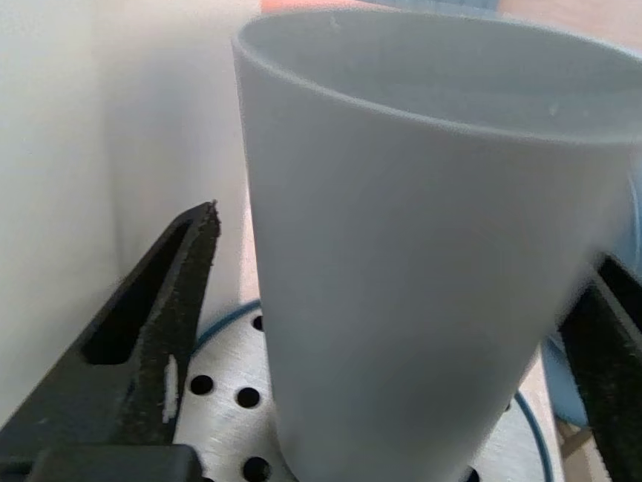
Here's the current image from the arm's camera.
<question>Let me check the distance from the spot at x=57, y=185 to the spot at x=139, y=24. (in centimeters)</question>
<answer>3.6 cm</answer>
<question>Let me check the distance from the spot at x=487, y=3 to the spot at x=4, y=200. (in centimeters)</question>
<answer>106.1 cm</answer>
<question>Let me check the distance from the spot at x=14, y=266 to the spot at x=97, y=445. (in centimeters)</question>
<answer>4.9 cm</answer>
